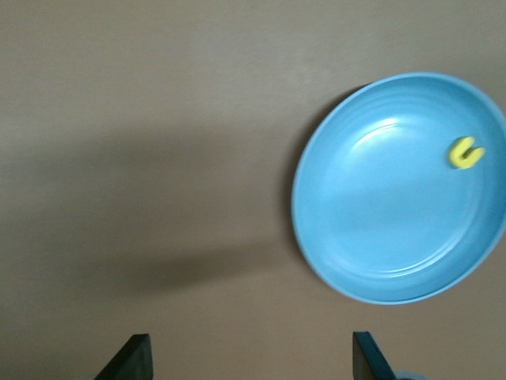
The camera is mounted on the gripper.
Operator: the blue plate how wide
Robot: 19.8 cm
